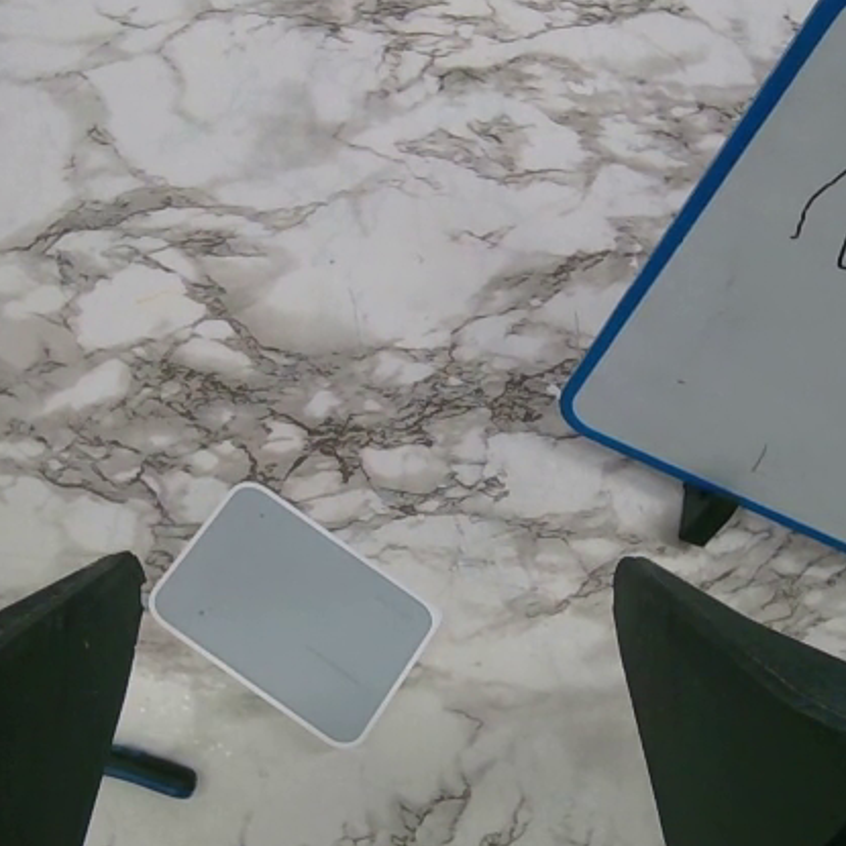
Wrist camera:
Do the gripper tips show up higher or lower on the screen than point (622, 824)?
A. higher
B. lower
A
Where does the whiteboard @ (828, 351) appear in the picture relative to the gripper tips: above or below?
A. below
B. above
B
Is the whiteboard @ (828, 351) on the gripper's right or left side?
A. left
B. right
B
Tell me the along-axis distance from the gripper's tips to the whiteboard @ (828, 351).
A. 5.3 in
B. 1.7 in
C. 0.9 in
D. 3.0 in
A
